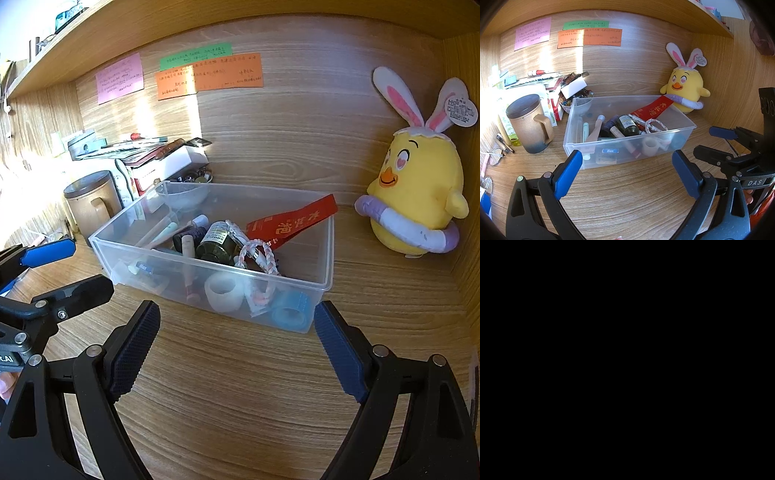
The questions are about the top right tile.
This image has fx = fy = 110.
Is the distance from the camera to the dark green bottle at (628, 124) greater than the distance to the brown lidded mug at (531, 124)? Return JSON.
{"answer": true}
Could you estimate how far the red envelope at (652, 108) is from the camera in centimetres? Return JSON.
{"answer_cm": 31.0}
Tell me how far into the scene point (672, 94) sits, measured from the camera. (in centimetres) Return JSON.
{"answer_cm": 36.0}
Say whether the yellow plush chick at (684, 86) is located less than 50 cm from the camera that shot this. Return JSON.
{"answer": true}
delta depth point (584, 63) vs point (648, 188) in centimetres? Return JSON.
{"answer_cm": 14.5}
